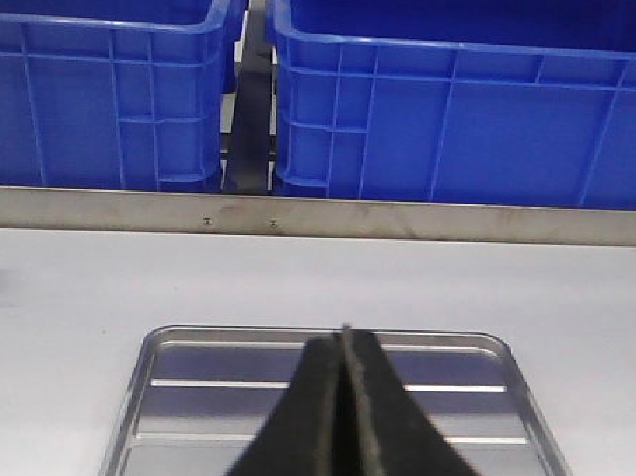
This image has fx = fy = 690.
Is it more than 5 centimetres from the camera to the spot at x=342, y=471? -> yes
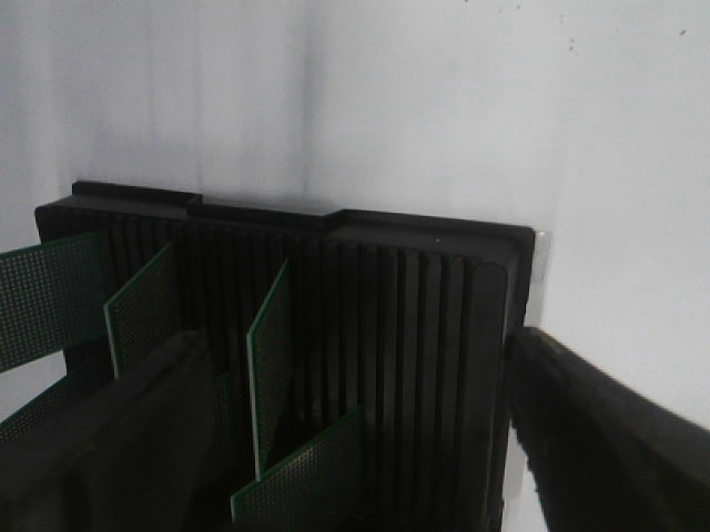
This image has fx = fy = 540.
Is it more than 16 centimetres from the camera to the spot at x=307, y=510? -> yes
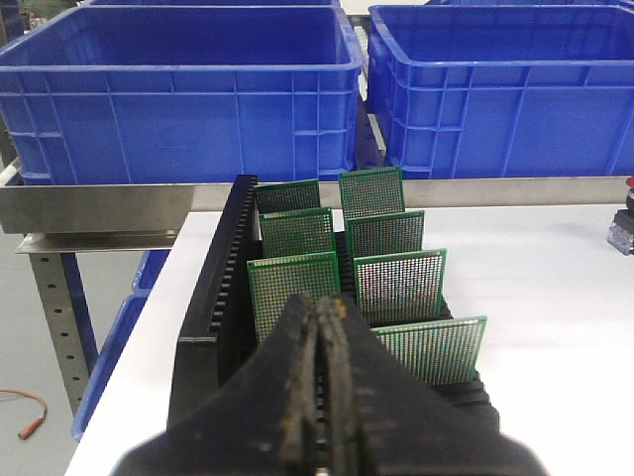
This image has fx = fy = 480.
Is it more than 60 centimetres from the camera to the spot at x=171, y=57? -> yes
